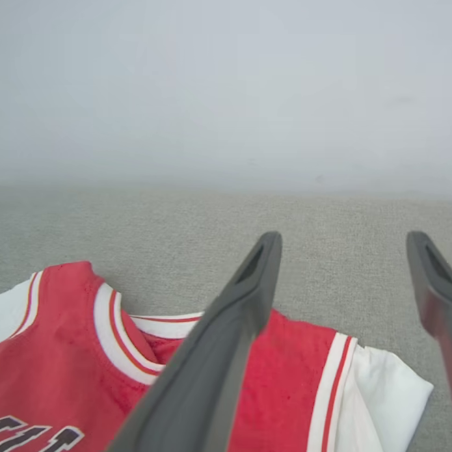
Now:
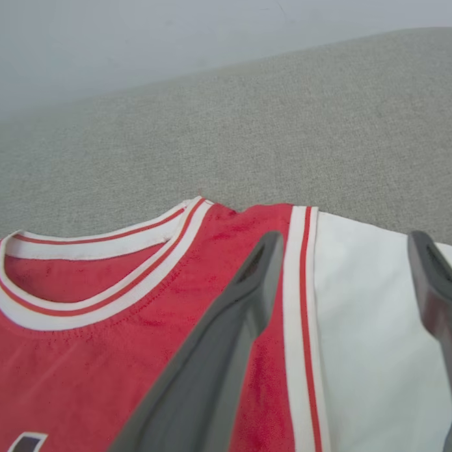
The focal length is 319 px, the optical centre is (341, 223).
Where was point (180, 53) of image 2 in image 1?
[308, 170]
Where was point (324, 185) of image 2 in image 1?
[429, 347]
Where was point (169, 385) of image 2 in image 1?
on the gripper
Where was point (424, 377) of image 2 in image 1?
out of view
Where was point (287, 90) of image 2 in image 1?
[404, 240]
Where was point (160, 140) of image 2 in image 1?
[291, 256]
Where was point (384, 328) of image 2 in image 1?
out of view
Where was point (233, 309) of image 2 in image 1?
on the gripper
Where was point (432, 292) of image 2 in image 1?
on the gripper
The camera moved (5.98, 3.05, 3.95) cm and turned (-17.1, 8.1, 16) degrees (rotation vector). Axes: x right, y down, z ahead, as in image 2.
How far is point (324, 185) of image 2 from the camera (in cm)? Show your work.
In image 1: (429, 347)
Lens distortion: small
Corrected for the turn = (429, 347) rotated by (17.1, -8.1, -16) degrees = (394, 225)
Parallax in x = 394 − 324 = 70 px
Pixels from centre = 394 − 341 = 53 px
Depth = (focal length × move right − pixels from centre × move ahead) / parallax = (319 × 5.98 − 53 × 3.95) / 70 = (1907.62 − 209.35) / 70 = 1698.27 / 70 = 24.3 cm
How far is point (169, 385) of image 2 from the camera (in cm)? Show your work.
In image 1: it moves with the camera, so can't triangulate
Depth ≈ 6.0 cm
